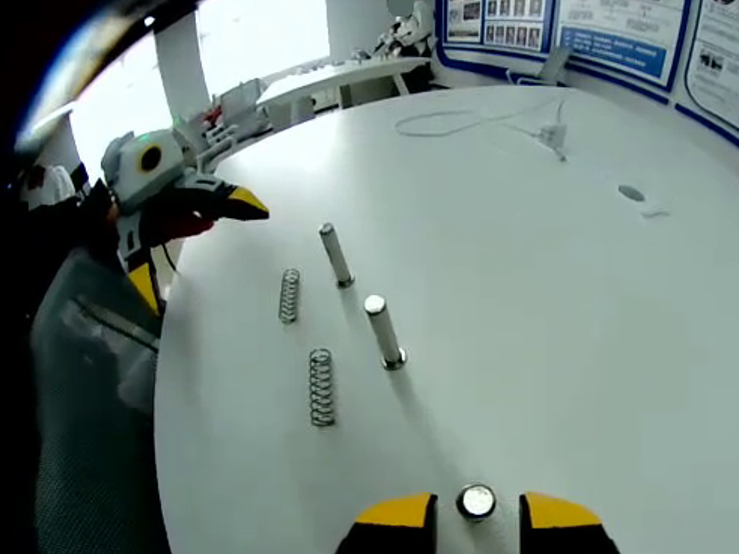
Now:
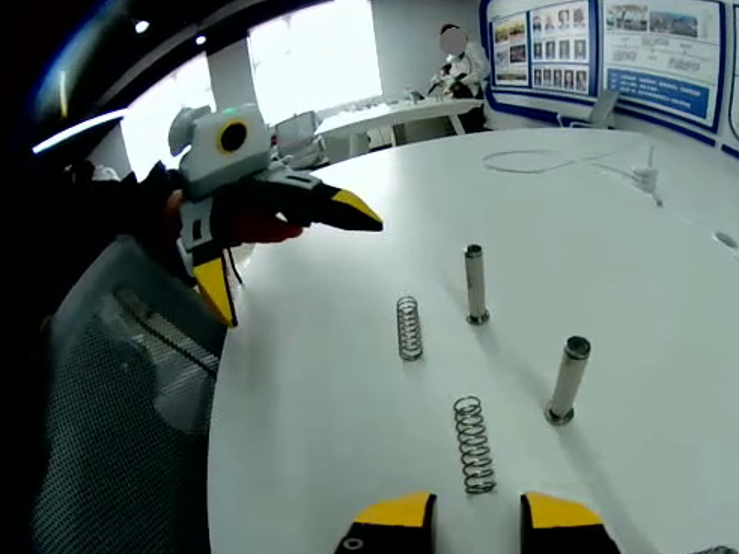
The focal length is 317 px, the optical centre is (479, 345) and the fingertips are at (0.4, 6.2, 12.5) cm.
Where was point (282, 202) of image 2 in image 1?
[196, 202]
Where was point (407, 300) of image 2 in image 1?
[291, 272]
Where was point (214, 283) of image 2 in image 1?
[144, 284]
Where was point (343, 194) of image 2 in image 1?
[239, 192]
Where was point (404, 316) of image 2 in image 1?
[287, 287]
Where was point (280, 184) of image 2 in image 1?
[191, 189]
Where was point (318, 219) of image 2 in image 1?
[223, 214]
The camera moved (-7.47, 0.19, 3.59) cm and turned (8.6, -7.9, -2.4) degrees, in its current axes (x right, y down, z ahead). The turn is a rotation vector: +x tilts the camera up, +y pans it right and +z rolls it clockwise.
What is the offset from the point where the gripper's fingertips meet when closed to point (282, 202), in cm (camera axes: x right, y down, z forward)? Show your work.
In image 1: (196, 202)
Lens distortion: too large to triangulate
Estimated depth ~ 19.7 cm
Right of the camera ~ -15.7 cm
Down from the camera ~ -11.4 cm
From the fingertips = (right, down, depth) - fingertips = (-15.7, -11.4, 19.7) - (0.4, 6.2, 12.5) = (-16.1, -17.6, 7.2) cm
Between the fingers? no
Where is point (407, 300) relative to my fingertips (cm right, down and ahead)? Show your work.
In image 1: (291, 272)
Lens distortion: too large to triangulate
Estimated depth ~ 22.9 cm
Right of the camera ~ -5.4 cm
Down from the camera ~ -3.4 cm
From the fingertips = (right, down, depth) - fingertips = (-5.4, -3.4, 22.9) - (0.4, 6.2, 12.5) = (-5.8, -9.6, 10.4) cm
Between the fingers? no
